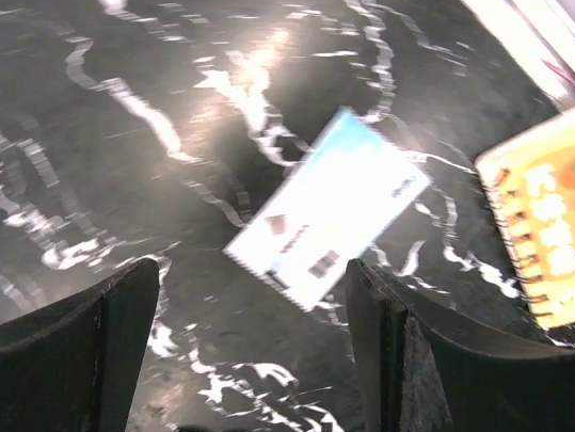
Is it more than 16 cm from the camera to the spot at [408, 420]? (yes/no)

no

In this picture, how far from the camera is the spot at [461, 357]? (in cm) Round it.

6 cm, roughly.

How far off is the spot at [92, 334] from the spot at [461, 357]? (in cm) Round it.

Close to 7 cm.

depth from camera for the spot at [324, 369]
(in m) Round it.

It's 0.26 m away.

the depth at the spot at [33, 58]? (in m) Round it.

0.21 m from the camera.

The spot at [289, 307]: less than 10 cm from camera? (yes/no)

no

